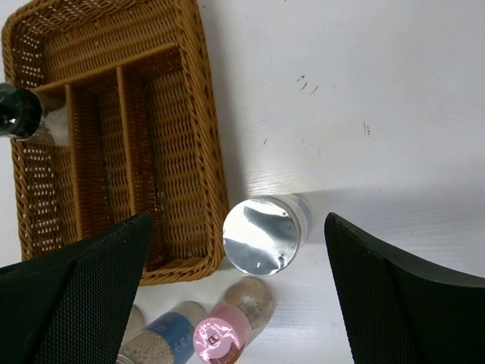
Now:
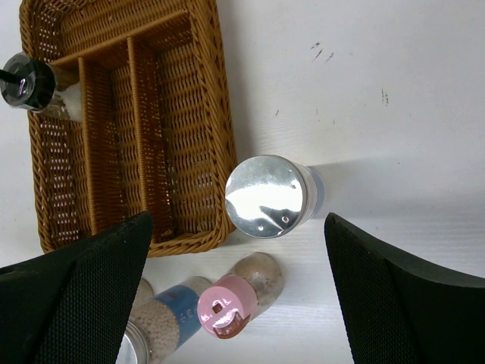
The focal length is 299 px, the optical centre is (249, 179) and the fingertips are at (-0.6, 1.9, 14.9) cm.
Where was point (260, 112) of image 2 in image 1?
[248, 140]
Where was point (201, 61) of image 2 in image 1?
[192, 93]
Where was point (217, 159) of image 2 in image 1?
[209, 189]
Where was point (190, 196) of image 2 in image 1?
[180, 221]
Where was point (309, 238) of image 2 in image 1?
[299, 262]
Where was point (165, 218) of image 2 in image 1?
[155, 244]
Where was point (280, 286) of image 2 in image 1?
[270, 309]
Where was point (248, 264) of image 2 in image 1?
[238, 289]
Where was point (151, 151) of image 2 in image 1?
[140, 178]
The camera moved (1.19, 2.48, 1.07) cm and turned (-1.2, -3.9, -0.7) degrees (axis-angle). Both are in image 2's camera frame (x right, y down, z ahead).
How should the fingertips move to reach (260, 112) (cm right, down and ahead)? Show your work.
Match in image 1: (248, 140)
Lens distortion: small
Corrected for the turn = (248, 140) rotated by (1.2, 3.9, 0.7) degrees = (269, 134)
Shift in y = 134 - 112 = 22 px
Pixels from centre = 134 - 179 = -45 px
Depth = (focal length * move down - pixels from centre * move ahead) / shift = (299 * 2.48 - (-45) * 1.07) / 22 = (741.52 - (-48.15)) / 22 = 789.67 / 22 = 35.9 cm
Right of the camera = (x - centre x) * depth / focal length = (260 - 249) * 35.9 / 299 = 1.3 cm
Down from the camera = (y - centre y) * depth / focal length = (112 - 179) * 35.9 / 299 = -8.0 cm
Offset = (right, down, depth) - fingertips = (1.3, -8.0, 35.9) - (-0.6, 1.9, 14.9) = (1.9, -9.9, 21.0) cm
Would closing now pinch that exact spot? no
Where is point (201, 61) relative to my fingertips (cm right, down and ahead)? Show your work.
Match in image 1: (192, 93)
Lens distortion: small
Corrected for the turn = (192, 93) rotated by (1.2, 3.9, 0.7) degrees = (214, 87)
Shift in y = 87 - 61 = 26 px
Pixels from centre = 87 - 179 = -92 px
Depth = (focal length * move down - pixels from centre * move ahead) / shift = (299 * 2.48 - (-92) * 1.07) / 26 = (741.52 - (-98.44)) / 26 = 839.96 / 26 = 32.3 cm
Right of the camera ~ -5.2 cm
Down from the camera ~ -12.9 cm
Offset = (right, down, depth) - fingertips = (-5.2, -12.9, 32.3) - (-0.6, 1.9, 14.9) = (-4.6, -14.8, 17.4) cm
Would closing now pinch that exact spot? no
